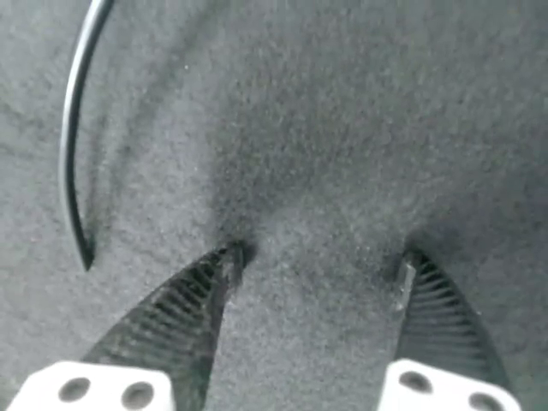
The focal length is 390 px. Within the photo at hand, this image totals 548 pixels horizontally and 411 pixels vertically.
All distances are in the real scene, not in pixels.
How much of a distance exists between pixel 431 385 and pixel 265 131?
0.066 meters

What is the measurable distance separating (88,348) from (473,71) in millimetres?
147

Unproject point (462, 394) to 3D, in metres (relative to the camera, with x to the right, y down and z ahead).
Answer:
(0.033, 0.033, 0.067)

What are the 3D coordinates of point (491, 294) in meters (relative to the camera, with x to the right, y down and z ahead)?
(0.067, 0.028, 0.118)

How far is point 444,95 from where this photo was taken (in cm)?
9.4

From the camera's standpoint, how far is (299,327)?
0.420 feet

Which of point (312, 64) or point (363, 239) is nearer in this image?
point (312, 64)

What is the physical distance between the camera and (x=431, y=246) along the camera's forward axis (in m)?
0.112

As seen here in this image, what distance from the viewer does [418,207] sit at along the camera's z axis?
0.107 meters

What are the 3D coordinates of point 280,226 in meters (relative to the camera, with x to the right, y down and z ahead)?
(0.003, 0.008, 0.112)

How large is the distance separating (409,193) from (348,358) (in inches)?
2.48

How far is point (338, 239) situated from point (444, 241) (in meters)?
0.030

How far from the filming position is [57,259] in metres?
0.122

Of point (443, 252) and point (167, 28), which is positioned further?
point (443, 252)

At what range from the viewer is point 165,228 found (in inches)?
4.51

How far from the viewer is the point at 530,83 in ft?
0.300

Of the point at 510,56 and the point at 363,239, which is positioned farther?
the point at 363,239

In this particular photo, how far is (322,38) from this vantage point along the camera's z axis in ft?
0.294

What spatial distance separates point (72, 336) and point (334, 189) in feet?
0.343

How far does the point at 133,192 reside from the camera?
0.110 m

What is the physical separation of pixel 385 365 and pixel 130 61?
0.400 ft
